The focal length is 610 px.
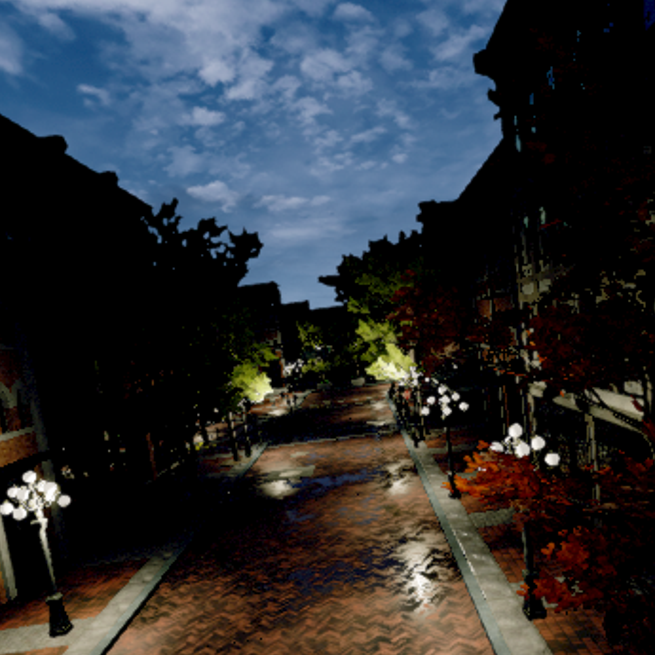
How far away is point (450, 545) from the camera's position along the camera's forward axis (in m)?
14.9

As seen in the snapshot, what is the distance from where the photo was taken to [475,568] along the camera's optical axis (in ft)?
43.5

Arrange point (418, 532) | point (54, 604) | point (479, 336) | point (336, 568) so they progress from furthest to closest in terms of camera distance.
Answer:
point (418, 532), point (336, 568), point (54, 604), point (479, 336)

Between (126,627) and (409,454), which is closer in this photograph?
(126,627)

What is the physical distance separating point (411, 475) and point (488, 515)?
6.71 meters

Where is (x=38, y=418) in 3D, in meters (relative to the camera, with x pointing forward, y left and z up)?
(19.14, 8.72, -2.88)

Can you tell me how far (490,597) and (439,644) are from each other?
182cm

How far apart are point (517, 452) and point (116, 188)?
82.4 feet

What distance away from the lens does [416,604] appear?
1223 cm

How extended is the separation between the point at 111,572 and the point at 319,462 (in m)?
12.9

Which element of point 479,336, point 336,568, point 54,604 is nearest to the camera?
point 479,336

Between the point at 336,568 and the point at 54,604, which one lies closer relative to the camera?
the point at 54,604

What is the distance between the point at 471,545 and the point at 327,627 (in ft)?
15.3

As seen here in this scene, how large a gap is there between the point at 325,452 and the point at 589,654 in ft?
72.0

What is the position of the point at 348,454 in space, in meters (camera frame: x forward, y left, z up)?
(29.31, -1.09, -6.32)

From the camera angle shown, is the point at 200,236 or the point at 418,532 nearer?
the point at 418,532

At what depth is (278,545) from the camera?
17.4m

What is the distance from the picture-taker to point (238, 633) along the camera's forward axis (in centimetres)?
1226

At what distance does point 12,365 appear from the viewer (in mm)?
18623

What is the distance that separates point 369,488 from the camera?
73.1 feet

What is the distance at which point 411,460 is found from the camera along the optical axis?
26.0 metres

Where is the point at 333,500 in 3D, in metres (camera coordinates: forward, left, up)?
(21.47, -0.25, -6.30)

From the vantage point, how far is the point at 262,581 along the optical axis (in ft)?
48.7
